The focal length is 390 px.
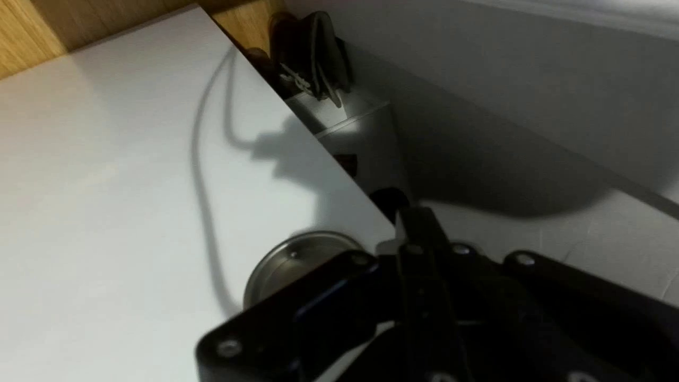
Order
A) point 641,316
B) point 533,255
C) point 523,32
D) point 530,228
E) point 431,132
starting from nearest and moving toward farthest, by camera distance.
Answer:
point 641,316 < point 533,255 < point 523,32 < point 530,228 < point 431,132

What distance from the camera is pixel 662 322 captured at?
94mm

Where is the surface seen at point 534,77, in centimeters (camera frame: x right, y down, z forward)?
(16.8, -10.0, 33.9)

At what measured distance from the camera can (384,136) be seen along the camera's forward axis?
741mm

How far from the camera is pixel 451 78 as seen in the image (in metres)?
0.462

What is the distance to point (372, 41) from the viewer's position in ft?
2.011

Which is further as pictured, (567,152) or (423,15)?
(423,15)

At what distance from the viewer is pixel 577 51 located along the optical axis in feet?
0.938

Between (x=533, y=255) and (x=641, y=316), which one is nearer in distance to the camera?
(x=641, y=316)

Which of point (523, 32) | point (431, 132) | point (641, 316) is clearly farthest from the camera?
point (431, 132)

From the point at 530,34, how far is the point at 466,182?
29.0cm

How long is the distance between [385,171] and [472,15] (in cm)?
43.7

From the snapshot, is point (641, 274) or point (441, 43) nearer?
point (641, 274)

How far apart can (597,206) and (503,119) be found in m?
0.125

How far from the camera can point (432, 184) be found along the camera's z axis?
70.3cm

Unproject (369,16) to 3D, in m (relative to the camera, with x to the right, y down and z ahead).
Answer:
(0.041, -0.259, 0.575)

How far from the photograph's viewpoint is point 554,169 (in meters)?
0.387

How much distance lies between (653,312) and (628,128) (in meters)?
0.240

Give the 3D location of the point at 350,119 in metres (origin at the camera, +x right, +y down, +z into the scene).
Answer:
(0.015, -0.132, 0.710)

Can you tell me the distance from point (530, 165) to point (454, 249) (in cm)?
33.8

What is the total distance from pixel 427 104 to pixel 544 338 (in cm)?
50.9

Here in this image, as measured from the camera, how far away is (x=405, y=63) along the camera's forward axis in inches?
21.48

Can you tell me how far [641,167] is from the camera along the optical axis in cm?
29.3
